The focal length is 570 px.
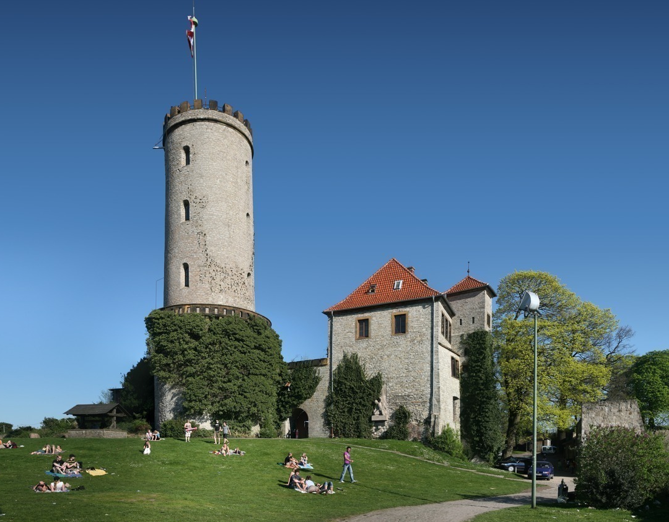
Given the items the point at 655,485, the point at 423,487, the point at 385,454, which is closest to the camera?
the point at 655,485

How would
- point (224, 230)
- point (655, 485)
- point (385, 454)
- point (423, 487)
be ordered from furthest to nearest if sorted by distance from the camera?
point (224, 230) → point (385, 454) → point (423, 487) → point (655, 485)

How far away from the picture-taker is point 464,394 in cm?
4242

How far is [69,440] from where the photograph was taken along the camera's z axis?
28.0 meters

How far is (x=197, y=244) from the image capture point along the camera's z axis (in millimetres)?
38576

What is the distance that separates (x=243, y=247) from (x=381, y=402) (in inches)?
574

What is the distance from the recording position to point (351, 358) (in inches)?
1633

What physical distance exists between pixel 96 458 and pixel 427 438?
21763 millimetres

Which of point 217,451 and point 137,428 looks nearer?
point 217,451

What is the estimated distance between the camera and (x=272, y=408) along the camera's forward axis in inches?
1472

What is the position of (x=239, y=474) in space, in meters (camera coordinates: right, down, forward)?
(-3.67, 8.24, 21.94)

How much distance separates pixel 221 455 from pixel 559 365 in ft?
90.7

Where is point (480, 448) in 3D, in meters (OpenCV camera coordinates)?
(10.41, 13.35, 40.73)

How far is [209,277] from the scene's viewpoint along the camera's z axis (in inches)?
1506

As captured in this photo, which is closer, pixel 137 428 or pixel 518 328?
pixel 137 428

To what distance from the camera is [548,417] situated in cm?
4118

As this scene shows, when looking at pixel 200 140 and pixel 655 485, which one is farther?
pixel 200 140

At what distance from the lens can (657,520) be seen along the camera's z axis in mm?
16825

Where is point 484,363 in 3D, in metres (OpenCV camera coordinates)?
(11.04, 7.55, 42.23)

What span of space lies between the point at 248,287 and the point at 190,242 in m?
5.37

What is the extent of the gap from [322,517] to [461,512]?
479 centimetres

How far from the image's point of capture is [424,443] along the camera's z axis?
123ft

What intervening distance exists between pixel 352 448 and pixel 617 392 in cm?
2782
